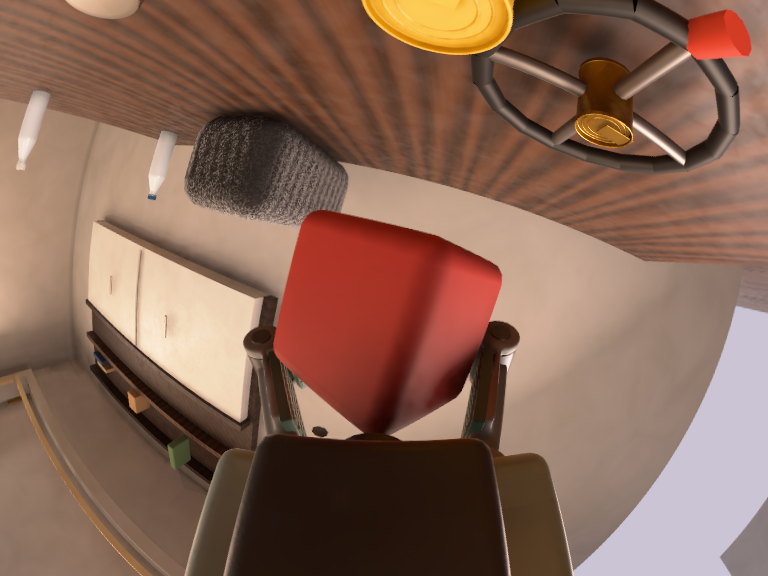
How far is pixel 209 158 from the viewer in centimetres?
48.3

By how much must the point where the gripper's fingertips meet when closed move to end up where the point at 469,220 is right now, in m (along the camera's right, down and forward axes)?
(0.309, -0.253, 0.893)

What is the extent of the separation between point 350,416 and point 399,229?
0.146ft

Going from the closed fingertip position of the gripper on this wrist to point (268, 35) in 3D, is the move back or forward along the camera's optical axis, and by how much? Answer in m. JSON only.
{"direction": "forward", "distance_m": 0.081}

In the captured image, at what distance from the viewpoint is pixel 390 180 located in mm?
1078

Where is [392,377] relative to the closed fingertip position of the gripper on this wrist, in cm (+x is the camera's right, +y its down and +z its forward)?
(-0.1, 1.1, -7.6)

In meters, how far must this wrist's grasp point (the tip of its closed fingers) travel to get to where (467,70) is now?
0.249

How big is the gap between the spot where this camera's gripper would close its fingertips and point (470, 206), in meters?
0.988

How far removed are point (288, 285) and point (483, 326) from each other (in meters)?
0.060

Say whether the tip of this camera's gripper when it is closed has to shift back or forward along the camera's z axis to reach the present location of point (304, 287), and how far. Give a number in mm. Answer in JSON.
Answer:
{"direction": "back", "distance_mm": 58}

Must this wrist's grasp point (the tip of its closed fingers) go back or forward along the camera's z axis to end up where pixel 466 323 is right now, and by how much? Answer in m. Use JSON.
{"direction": "back", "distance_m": 0.062}

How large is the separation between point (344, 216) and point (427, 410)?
56 millimetres

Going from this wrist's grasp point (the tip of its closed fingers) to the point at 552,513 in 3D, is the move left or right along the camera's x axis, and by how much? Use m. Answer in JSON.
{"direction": "right", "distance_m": 0.029}

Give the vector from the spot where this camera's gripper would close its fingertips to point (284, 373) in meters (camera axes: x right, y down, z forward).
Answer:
(-0.035, 0.020, -0.047)

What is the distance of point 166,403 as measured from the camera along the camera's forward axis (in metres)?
1.449

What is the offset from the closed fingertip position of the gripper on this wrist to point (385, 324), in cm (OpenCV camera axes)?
(-0.2, 0.0, -7.6)

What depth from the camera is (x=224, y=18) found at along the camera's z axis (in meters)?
0.180

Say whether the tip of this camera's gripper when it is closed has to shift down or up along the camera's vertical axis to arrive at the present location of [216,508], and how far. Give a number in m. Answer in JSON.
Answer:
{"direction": "down", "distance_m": 0.035}

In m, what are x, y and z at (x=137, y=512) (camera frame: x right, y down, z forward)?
(-1.659, 1.511, 1.070)

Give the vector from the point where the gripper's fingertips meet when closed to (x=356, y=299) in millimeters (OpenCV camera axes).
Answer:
(-8, -5, -70)
